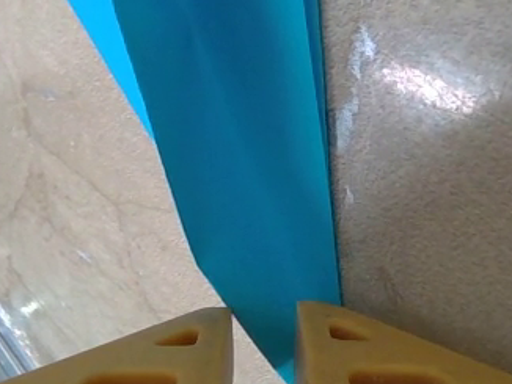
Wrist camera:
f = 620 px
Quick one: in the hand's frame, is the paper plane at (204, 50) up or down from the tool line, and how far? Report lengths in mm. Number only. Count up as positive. 40
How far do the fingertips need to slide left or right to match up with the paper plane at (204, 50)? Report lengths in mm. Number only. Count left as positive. 9
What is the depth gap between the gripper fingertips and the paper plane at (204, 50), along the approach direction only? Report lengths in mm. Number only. 14
